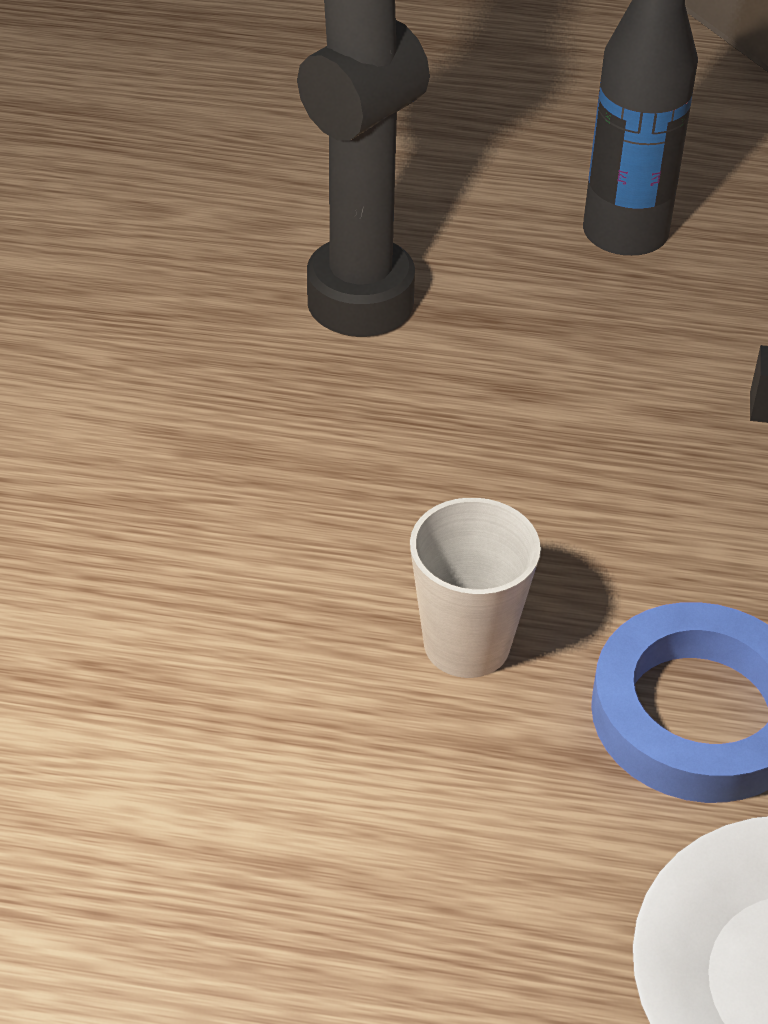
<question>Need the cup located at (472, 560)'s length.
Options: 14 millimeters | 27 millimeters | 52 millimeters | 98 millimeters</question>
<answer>98 millimeters</answer>
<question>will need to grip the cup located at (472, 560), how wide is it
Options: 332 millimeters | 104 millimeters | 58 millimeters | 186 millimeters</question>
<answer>58 millimeters</answer>
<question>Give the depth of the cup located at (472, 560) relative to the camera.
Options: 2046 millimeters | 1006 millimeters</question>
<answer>1006 millimeters</answer>
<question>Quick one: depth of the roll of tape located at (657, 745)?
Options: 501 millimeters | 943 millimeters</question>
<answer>943 millimeters</answer>
